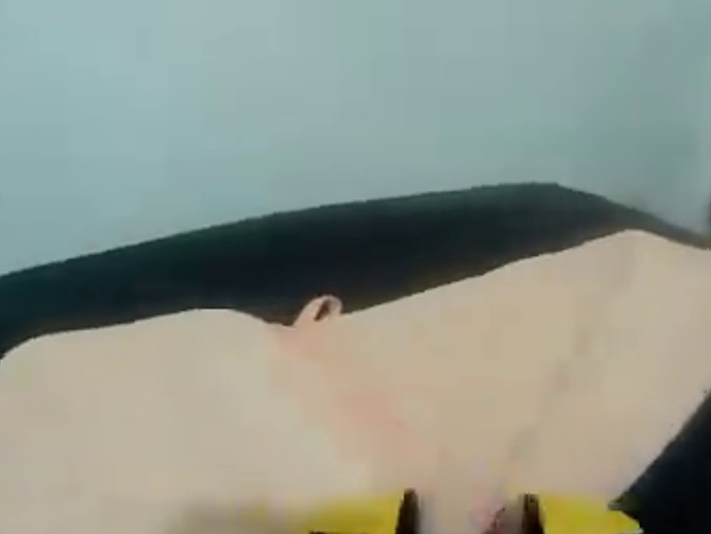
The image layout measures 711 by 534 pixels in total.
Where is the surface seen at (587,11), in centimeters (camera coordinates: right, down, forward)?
(30.4, -38.1, 50.2)

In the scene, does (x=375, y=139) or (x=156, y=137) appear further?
(x=375, y=139)

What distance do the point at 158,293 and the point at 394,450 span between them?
0.229 m

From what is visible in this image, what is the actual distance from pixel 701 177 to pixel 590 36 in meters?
0.528

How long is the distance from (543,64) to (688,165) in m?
0.502

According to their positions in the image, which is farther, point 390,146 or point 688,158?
point 688,158

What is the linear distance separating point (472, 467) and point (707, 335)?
0.182 meters

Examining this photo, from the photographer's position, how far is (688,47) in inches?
23.50

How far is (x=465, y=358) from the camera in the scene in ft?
0.636

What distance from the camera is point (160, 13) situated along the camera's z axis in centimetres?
34.2

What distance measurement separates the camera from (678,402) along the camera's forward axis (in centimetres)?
15.9

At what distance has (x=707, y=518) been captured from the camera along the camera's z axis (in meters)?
0.103

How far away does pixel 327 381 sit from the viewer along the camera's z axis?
0.181m

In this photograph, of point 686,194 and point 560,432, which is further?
point 686,194

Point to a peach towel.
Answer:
(282, 419)

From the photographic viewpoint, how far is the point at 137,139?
0.384 metres

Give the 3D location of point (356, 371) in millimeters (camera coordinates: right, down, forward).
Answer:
(0, 44, 189)

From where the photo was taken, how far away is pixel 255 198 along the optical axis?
0.456m
